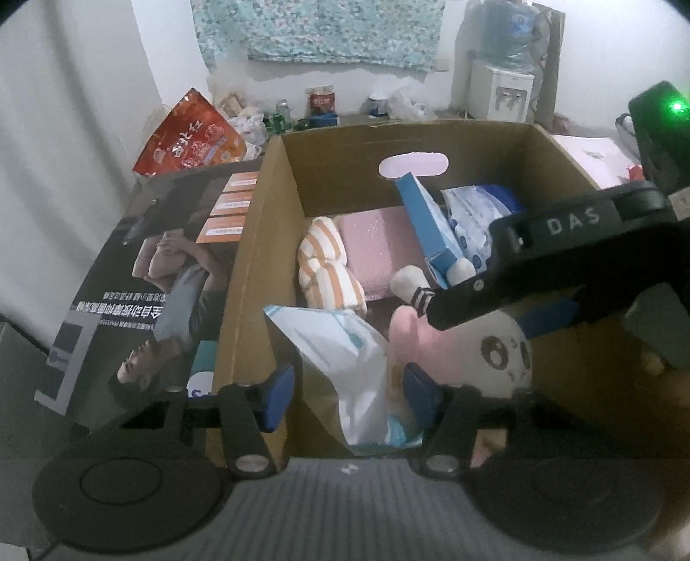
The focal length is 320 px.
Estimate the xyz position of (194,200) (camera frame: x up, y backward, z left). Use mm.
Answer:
(170, -492, 266)

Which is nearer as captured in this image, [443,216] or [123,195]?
[443,216]

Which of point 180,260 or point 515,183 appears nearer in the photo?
point 515,183

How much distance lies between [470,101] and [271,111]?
109.4cm

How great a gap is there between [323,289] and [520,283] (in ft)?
0.537

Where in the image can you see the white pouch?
(345, 358)

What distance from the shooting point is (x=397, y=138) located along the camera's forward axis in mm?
290

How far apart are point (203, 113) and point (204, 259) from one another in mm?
990

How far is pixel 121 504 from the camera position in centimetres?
4.1

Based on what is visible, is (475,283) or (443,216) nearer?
(475,283)

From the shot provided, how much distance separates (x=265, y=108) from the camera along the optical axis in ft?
4.894

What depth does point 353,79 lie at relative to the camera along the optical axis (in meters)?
1.429

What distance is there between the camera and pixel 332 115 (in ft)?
4.989

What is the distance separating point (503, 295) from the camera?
0.118 m

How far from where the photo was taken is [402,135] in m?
0.288

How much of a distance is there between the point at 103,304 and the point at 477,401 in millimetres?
492

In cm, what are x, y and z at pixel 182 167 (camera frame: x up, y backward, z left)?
(52.1, -107.8, 65.9)

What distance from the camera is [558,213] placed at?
87 millimetres
